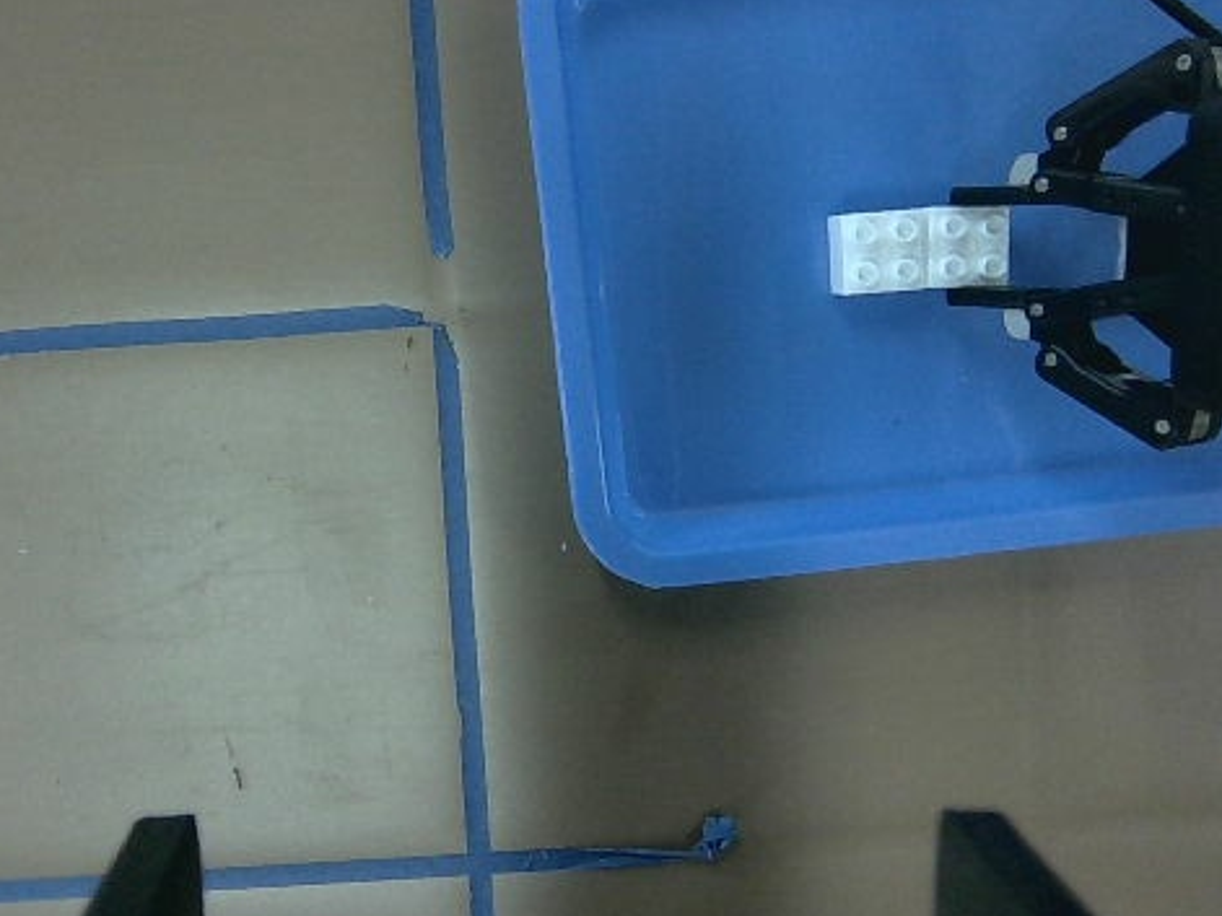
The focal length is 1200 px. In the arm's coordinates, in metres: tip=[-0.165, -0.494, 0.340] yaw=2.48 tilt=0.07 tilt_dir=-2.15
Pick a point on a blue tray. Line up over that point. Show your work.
Blue tray: at (761, 63)
Going straight down, the gripper lands at: (523, 493)
Error right in the image: about 0.101 m
Error up in the image: about 0.175 m
Image right, in the arm's axes = (cos(yaw), sin(yaw)) = (cos(2.48), sin(2.48)) = (-0.789, 0.614)
Image up, in the arm's axes = (-sin(yaw), cos(yaw)) = (-0.614, -0.789)
Move = error right * image right + error up * image up = 0.101 * (-0.789, 0.614) + 0.175 * (-0.614, -0.789) = (-0.187, -0.076) m
Goal = tip + move = (-0.165, -0.494) + (-0.187, -0.076) = (-0.352, -0.570) m
Distance to move = sqrt((-0.187)^2 + (-0.076)^2) = 0.202 m
Lined up before the move (within 0.02 m)? 0.202 >= 0.02, so no
